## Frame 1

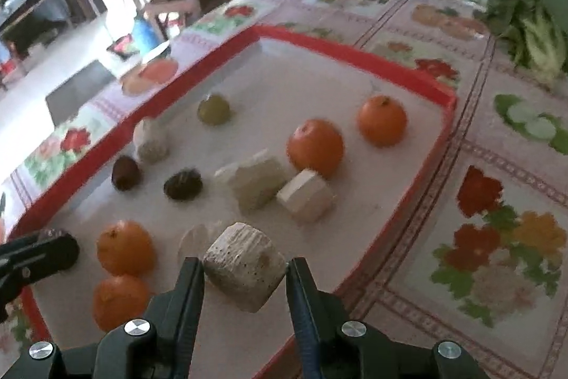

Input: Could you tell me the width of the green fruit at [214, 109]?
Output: 2.6 centimetres.
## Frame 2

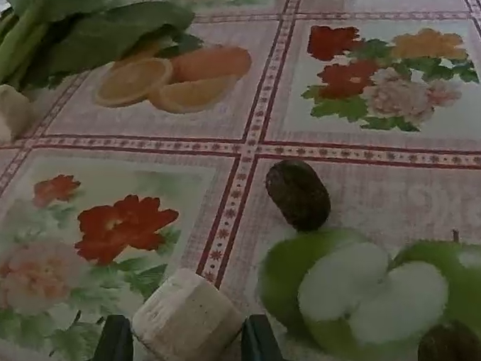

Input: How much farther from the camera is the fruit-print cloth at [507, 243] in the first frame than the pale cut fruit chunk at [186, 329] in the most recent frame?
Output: 2.9 centimetres.
